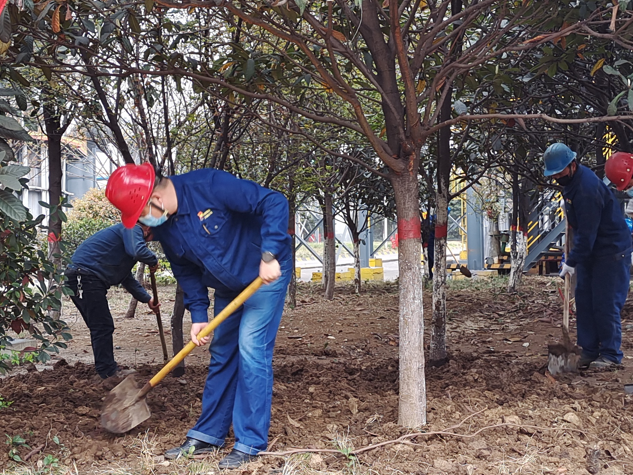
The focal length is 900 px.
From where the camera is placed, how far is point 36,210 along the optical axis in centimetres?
2088

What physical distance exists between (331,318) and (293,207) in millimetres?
2125

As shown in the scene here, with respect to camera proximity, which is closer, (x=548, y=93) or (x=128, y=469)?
(x=128, y=469)

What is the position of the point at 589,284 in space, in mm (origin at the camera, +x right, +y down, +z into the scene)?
(2187, 373, 7312)

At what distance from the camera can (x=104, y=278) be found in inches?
249

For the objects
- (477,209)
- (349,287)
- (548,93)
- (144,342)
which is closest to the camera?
(548,93)

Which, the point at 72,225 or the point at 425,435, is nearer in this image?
the point at 425,435

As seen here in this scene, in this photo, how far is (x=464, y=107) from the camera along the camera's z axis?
7115 mm

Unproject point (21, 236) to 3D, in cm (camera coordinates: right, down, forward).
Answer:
(-151, -1, 458)

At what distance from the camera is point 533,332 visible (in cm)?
937

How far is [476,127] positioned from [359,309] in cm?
353

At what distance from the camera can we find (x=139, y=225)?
504 cm

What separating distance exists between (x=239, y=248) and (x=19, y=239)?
112 centimetres

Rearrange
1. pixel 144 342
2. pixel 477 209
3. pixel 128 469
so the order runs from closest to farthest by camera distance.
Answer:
1. pixel 128 469
2. pixel 144 342
3. pixel 477 209

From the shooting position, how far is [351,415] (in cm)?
509

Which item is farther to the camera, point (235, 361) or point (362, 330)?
point (362, 330)

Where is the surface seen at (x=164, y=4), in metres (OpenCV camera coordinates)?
(-0.72, -1.10, 4.20)

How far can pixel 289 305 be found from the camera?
12225mm

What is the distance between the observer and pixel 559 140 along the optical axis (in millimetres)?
8246

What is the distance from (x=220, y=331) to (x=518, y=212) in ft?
26.0

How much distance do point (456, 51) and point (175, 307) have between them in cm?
272

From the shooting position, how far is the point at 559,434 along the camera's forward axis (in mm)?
4524

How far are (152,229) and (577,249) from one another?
3.83m
